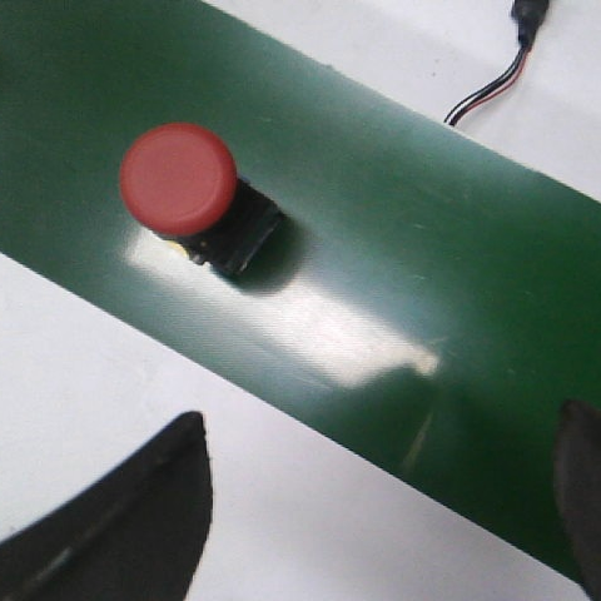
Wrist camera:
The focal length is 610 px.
Estimate the gripper-frame move that brings the fingertips to the black connector seen at (526, 30). (in m) No need to be exact.
Answer:
right: 0.08, then up: 0.08, then forward: 0.28
how much left or right till im lined up with the red button
(in m) No need to be exact.
Answer:
left: 0.06
Robot, how far forward along the tool axis is the red button from your fingertips? (in m) No need to be exact. Number only.
Answer:
0.09
To aim at the red button, must I shift up or down in what my camera sees?
Answer:
up
